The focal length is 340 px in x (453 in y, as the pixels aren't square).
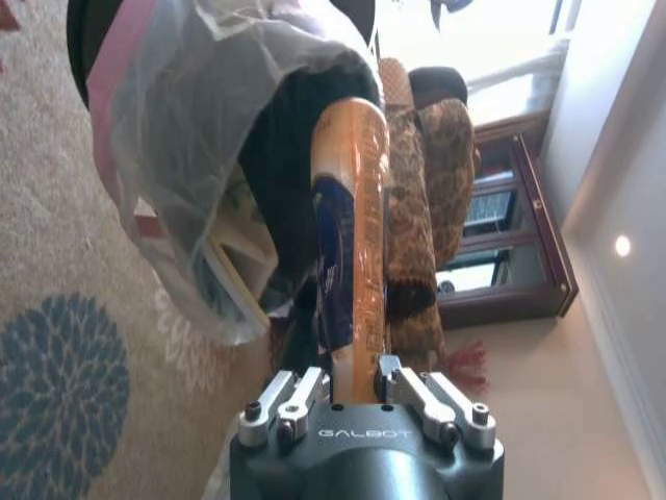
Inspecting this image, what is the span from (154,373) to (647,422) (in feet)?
12.033

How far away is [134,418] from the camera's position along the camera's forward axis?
0.657 m

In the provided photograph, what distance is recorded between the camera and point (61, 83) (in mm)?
569

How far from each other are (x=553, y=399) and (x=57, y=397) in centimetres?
358.8

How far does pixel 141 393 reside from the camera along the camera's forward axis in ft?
2.230

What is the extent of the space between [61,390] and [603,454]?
144.97 inches

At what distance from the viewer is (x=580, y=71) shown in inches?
121.39

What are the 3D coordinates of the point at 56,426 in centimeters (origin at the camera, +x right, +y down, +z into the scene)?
(-42.5, 19.7, 51.3)

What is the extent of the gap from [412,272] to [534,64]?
11.033 feet

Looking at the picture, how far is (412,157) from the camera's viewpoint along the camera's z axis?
4.338ft

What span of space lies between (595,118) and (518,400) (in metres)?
1.963

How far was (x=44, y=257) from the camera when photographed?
516 mm

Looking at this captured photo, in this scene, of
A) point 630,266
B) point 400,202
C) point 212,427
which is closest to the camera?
point 212,427

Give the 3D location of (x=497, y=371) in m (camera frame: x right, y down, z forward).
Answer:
(1.560, 0.849, 3.239)

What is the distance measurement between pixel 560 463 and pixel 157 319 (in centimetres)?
334.4

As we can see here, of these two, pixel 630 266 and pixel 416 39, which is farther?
pixel 416 39

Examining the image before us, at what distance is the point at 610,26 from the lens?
2621 mm

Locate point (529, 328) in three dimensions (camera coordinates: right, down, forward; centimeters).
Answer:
(192.8, 56.0, 335.2)

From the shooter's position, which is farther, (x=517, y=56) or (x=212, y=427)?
(x=517, y=56)

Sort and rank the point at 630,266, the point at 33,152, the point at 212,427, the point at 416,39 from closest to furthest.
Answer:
1. the point at 33,152
2. the point at 212,427
3. the point at 630,266
4. the point at 416,39

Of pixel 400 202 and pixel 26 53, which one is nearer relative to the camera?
pixel 26 53

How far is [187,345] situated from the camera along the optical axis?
83.8 centimetres

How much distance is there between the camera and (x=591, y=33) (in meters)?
2.871
